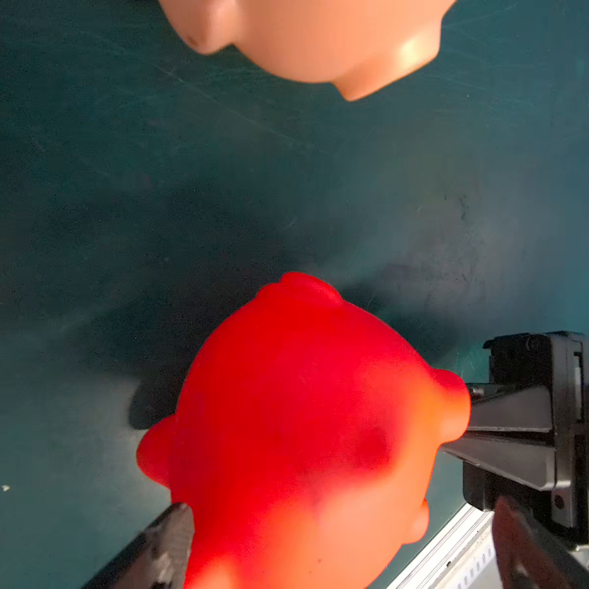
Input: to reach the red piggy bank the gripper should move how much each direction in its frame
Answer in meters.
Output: The arm brings its fingertips to the red piggy bank by translating the gripper 0.014 metres left, 0.005 metres up and 0.010 metres forward.
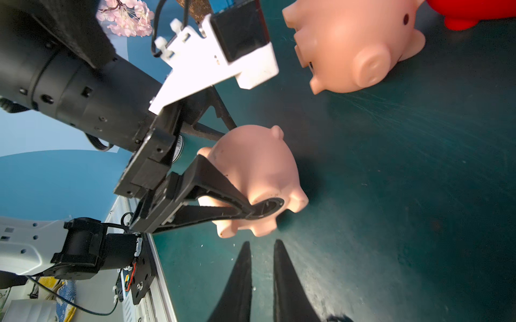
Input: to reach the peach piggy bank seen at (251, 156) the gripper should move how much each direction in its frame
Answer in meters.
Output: The arm brings its fingertips to the peach piggy bank seen at (251, 156) by translating the gripper 0.007 metres left, 0.009 metres up and 0.086 metres forward.
